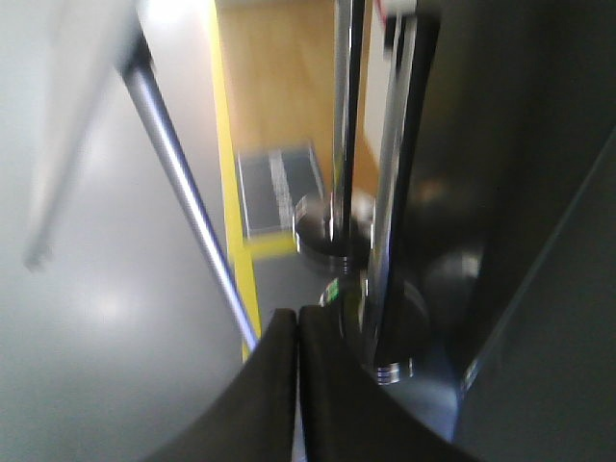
> Need to know if point x=523, y=177 is further from the camera than point x=138, y=254.
(A) Yes
(B) No
(B)
> closer to camera: point x=237, y=377 or point x=591, y=354?
(A) point x=591, y=354
(B) point x=237, y=377
(B)
> Taking 90 centimeters as the threshold, is point x=539, y=98 beyond it from the camera?
(A) No
(B) Yes
(A)
